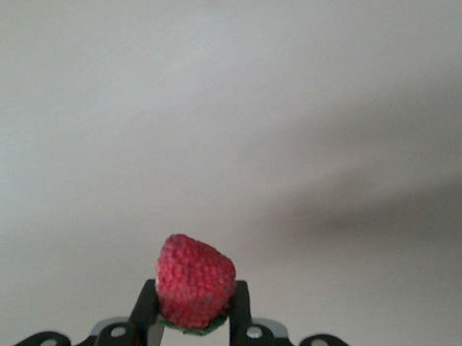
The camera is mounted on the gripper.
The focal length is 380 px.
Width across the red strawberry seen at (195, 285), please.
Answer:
1.2 in
